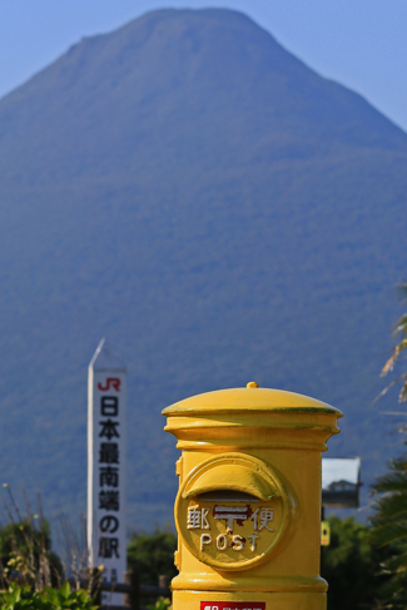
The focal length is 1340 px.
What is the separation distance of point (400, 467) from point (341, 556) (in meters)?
14.0

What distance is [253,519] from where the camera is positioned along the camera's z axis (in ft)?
15.7

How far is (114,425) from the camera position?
19520mm

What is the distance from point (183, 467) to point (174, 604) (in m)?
0.51

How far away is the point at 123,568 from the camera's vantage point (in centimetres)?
1879

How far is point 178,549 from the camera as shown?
5096 millimetres

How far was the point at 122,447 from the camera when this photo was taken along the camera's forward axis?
19.6 metres

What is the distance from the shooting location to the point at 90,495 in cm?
1918

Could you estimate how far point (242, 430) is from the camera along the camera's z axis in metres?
4.85

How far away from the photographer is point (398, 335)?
2667 cm

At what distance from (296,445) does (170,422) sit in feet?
1.58

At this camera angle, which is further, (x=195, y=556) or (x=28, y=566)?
(x=28, y=566)

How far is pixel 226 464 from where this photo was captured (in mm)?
4835

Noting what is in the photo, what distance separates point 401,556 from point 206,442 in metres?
5.04

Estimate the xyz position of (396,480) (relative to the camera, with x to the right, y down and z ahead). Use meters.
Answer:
(1.35, 1.22, 9.31)

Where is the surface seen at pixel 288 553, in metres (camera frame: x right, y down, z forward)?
(0.31, 0.90, 4.81)

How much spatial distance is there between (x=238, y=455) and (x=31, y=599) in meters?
2.85

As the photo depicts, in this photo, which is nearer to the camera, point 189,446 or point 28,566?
point 189,446

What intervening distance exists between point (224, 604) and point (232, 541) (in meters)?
0.23

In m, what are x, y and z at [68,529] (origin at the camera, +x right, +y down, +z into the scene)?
(-1.26, 2.08, 12.31)
